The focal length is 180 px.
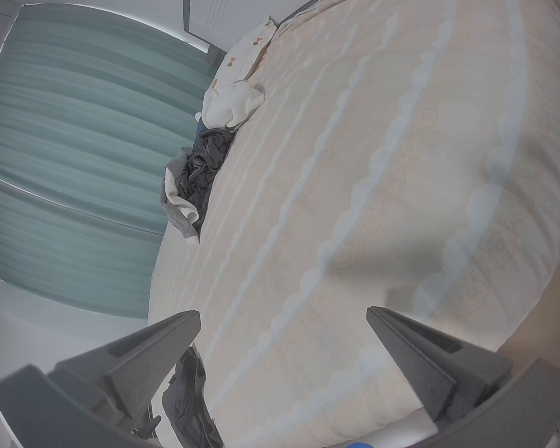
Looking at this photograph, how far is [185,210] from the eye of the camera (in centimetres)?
43.0

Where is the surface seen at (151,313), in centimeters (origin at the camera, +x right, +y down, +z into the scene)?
(-90.4, 63.5, 104.7)

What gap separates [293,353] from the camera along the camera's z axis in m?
0.140

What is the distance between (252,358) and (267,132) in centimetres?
33.1

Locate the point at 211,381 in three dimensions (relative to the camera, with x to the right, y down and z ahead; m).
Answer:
(-0.113, 0.261, 0.234)

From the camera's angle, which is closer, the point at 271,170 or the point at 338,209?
the point at 338,209

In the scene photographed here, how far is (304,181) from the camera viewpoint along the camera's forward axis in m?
0.188

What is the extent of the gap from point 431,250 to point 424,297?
26 mm

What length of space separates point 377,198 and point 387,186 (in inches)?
0.44

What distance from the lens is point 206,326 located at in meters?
0.294

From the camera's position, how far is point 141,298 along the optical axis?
78.38 inches

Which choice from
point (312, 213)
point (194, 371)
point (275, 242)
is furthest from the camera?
point (194, 371)

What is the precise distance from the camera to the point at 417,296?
0.084 m

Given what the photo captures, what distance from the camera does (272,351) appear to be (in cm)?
15.8

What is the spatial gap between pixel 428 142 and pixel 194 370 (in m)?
0.463

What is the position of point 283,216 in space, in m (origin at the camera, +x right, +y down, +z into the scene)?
(0.004, -0.008, 0.202)

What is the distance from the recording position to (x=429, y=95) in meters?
0.094

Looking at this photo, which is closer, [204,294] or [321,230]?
[321,230]

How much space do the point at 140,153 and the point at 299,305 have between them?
1.754 meters

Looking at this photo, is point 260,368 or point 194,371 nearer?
point 260,368

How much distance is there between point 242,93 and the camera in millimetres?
352

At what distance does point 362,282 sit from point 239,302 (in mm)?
169

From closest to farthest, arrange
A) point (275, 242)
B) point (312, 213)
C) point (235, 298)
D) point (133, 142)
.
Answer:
point (312, 213) < point (275, 242) < point (235, 298) < point (133, 142)
